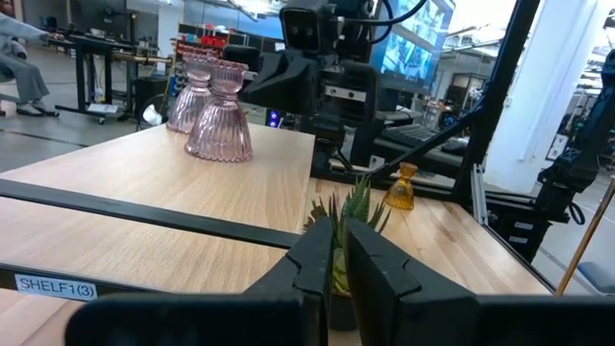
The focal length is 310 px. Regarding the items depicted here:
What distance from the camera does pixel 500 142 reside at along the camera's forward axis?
10.250ft

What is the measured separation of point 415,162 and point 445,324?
73.5 centimetres

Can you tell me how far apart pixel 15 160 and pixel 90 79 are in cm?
147.0

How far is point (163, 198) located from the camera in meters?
0.206

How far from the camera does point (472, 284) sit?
39.0 centimetres

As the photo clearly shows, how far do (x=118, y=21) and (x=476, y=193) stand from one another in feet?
12.169

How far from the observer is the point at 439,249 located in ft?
1.479

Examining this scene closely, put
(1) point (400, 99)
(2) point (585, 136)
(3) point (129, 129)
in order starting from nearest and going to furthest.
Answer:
1. (2) point (585, 136)
2. (1) point (400, 99)
3. (3) point (129, 129)

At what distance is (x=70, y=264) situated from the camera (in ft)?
0.442

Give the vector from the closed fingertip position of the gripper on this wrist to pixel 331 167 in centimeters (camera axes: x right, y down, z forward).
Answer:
(3.4, -3.6, 54.8)

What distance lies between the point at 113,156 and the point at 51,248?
12.9 centimetres

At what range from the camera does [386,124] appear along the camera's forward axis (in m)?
0.902

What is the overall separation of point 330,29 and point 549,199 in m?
0.666

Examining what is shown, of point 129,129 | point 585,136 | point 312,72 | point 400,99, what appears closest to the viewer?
point 312,72

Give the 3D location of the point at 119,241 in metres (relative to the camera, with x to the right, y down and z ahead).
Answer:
(-0.095, 0.033, 0.154)

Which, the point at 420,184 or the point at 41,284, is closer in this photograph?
the point at 41,284

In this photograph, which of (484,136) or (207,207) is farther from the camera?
(484,136)

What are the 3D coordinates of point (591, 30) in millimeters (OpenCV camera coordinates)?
(2331, -1207, 2557)

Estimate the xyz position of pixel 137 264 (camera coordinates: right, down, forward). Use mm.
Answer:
(-80, 41, 143)

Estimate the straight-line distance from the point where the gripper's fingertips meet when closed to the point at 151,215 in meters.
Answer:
0.125

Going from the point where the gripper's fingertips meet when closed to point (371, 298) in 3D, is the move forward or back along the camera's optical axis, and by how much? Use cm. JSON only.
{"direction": "back", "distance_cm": 3.4}

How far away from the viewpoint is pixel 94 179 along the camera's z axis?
21.1 centimetres

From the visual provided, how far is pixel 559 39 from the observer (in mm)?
2676

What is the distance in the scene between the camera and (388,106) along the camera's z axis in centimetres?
98.1

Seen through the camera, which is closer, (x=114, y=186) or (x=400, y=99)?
(x=114, y=186)

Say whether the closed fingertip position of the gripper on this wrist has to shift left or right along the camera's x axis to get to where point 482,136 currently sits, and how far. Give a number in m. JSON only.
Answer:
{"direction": "right", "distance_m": 0.372}
